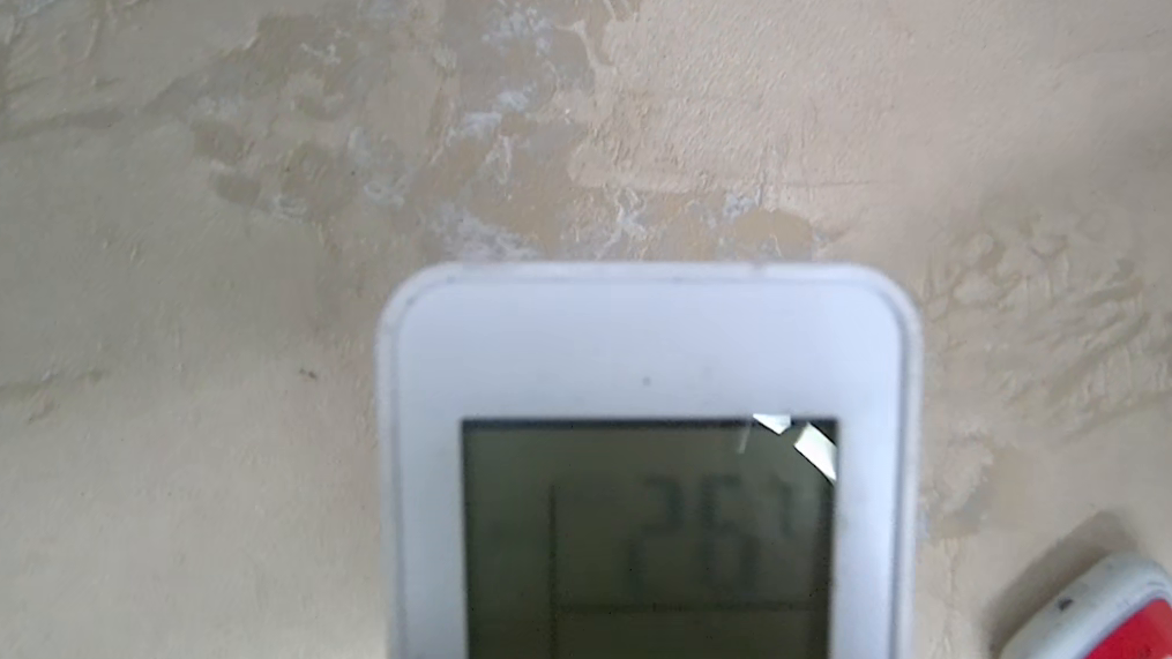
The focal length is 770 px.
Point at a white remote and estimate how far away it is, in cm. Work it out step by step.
Position in the image: (646, 564)
Opposite edges: (392, 650), (907, 650)
Span in the image = 907 - 392 = 515 px
Physical span ≈ 5.3 cm
Distance from the camera = focal length · physical span / span in the image = 770 · 5.3 / 515 = 7.9 cm
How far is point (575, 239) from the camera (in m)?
0.208
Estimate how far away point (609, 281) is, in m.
0.075
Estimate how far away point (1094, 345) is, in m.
0.228
